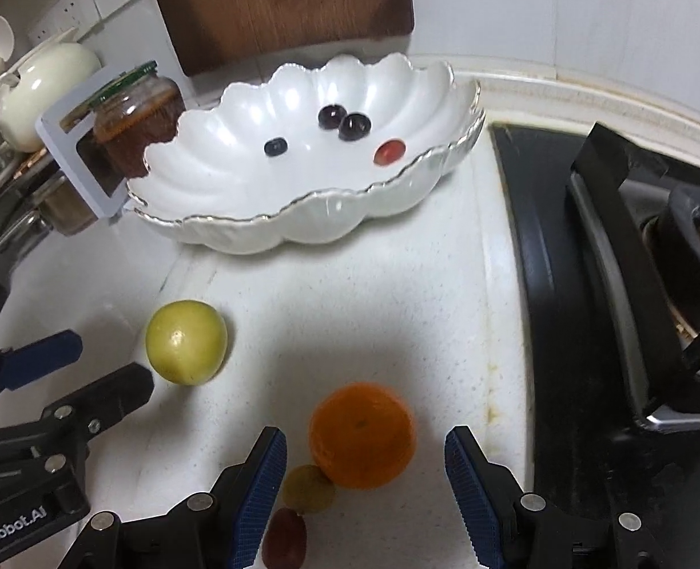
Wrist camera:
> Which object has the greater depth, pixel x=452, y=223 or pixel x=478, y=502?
Pixel x=452, y=223.
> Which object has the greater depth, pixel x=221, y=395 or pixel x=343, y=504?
Pixel x=221, y=395.
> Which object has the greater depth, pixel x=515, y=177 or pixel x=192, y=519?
Pixel x=515, y=177.
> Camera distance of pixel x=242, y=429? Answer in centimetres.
16.8 cm.
